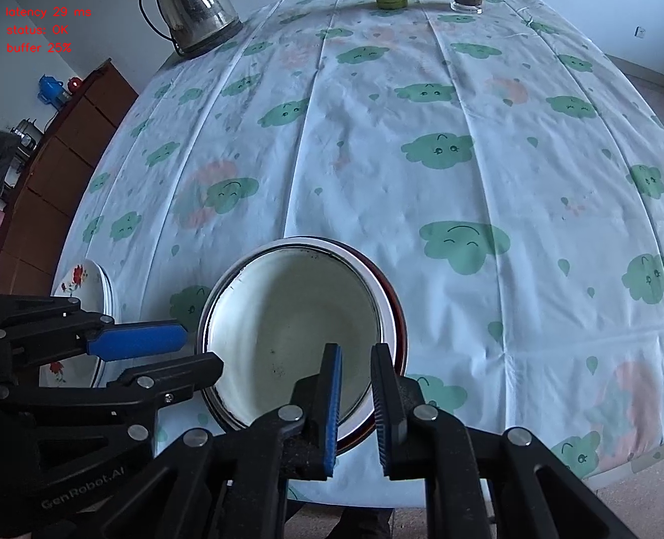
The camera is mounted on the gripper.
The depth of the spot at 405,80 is 30 centimeters.
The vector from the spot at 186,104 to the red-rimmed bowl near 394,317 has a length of 50 centimeters.
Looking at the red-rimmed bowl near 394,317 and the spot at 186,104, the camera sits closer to the red-rimmed bowl near 394,317.
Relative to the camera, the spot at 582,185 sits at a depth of 20 centimeters.
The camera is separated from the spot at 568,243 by 19 centimeters.
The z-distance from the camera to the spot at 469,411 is 17 centimeters.
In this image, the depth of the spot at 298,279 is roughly 19 centimeters.
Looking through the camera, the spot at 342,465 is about 18 centimeters away.
